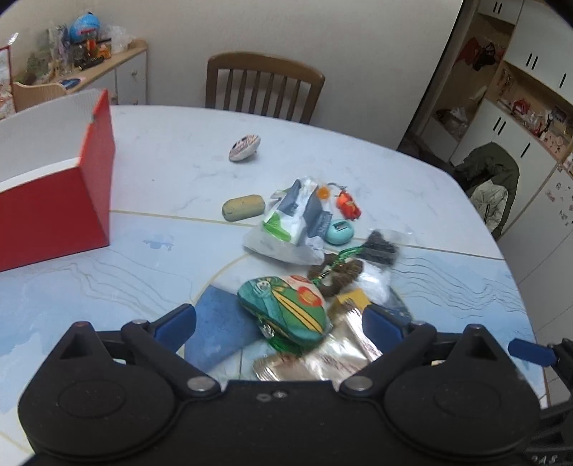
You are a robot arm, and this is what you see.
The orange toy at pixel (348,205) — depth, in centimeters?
36.2 centimeters.

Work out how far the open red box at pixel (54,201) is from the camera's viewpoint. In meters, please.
0.175 meters.

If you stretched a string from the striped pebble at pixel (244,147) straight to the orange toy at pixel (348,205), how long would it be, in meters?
0.170 meters.

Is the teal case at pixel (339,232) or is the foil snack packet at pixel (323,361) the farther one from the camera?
The teal case.

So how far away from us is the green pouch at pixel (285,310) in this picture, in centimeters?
21.1 centimeters.

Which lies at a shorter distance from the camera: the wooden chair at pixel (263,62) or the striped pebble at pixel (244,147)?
The striped pebble.

